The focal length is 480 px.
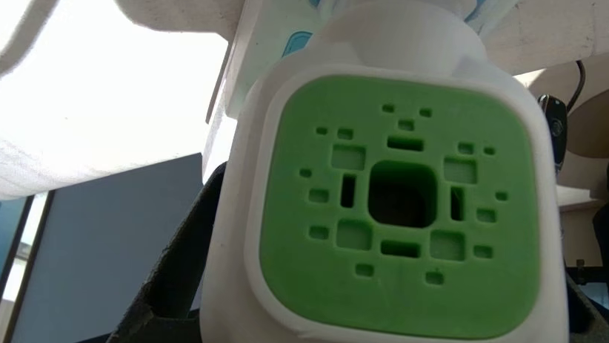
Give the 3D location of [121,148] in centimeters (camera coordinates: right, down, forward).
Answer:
(-7.8, -1.0, 20.5)

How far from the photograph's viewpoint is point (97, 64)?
15.9 centimetres

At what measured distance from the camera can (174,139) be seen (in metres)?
0.200

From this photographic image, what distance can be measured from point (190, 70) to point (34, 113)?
7.0cm

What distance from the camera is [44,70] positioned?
16.2 centimetres

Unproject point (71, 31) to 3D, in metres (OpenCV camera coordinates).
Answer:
(-0.070, -0.042, 0.146)

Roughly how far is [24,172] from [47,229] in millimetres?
1184

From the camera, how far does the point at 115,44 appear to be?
0.151 meters

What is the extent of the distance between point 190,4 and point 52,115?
0.083 metres

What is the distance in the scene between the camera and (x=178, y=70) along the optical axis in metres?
0.162

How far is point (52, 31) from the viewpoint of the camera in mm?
147

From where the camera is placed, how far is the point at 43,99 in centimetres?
17.6

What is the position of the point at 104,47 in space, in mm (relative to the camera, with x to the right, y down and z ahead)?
(-62, -39, 152)

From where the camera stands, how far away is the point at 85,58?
0.157m

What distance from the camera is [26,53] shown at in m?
0.154
